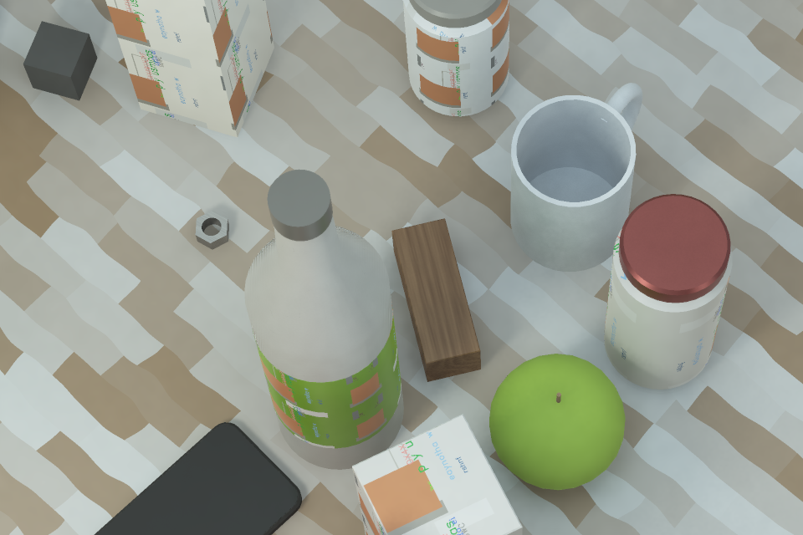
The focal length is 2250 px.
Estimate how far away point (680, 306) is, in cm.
122.2
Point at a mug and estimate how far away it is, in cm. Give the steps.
Location: (574, 170)
Edges: (511, 167), (631, 181)
Apparent size = √((631 - 511)² + (181 - 167)²) = 121 px
Actual size ≈ 7.0 cm
Depth = focal length · actual size / apparent size = 2250 · 7.0 / 121 = 130.2 cm
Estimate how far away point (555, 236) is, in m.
1.329
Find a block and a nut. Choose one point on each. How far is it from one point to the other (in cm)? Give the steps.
Block: pixel (437, 300), depth ≈ 133.7 cm
Nut: pixel (207, 221), depth ≈ 139.1 cm
Gap in the image plane ≈ 14.8 cm
Depth gap = 139.1 - 133.7 = 5.4 cm
Straight-line distance = √(gap in the image plane² + depth gap²) = √(14.8² + 5.4²) = 15.8 cm
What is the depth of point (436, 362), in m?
1.323
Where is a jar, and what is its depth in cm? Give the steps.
Location: (667, 291)
Edges: (611, 278), (721, 304)
Apparent size = √((721 - 611)² + (304 - 278)²) = 113 px
Actual size ≈ 6.3 cm
Depth = focal length · actual size / apparent size = 2250 · 6.3 / 113 = 125.4 cm
